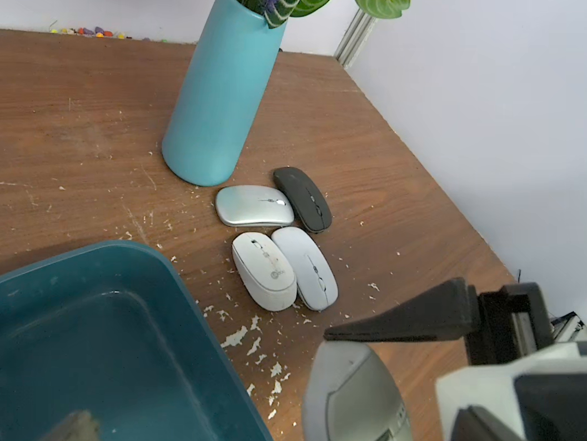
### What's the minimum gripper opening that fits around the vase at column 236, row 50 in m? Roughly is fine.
0.08

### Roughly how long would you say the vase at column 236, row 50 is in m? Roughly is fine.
0.20

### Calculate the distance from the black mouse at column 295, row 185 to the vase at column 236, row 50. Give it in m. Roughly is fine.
0.22

